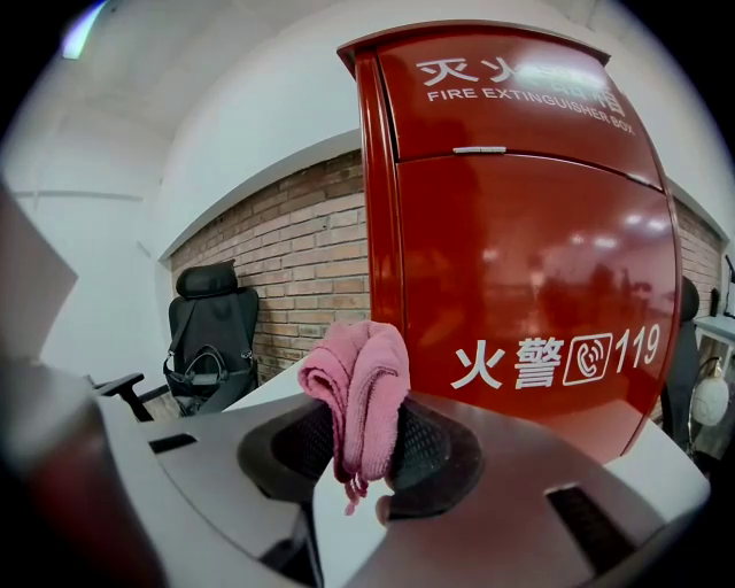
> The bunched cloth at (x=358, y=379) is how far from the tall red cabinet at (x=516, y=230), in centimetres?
Just about 12.8 cm.
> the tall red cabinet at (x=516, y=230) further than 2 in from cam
Yes
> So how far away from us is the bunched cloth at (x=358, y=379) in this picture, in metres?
0.086 m.
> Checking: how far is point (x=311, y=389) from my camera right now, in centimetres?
Roughly 8.4 cm from the viewpoint.
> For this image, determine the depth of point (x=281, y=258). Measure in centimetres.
69.3 cm, roughly.
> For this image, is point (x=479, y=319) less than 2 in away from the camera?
No
